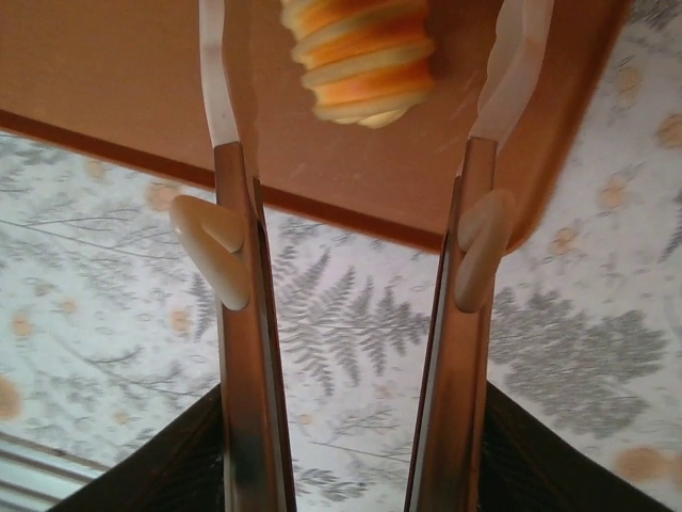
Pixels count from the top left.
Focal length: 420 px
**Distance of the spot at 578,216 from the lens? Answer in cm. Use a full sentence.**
From the viewpoint of this photo, the spot at 578,216 is 23cm away.

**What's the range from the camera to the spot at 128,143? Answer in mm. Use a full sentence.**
The range from the camera to the spot at 128,143 is 237mm.

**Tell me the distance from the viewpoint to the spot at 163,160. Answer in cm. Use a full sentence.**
In this image, the depth of the spot at 163,160 is roughly 24cm.

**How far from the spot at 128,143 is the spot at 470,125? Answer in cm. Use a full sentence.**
The segment joining the spot at 470,125 and the spot at 128,143 has a length of 19cm.

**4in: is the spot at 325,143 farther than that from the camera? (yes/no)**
yes

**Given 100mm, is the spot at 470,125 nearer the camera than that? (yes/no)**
no

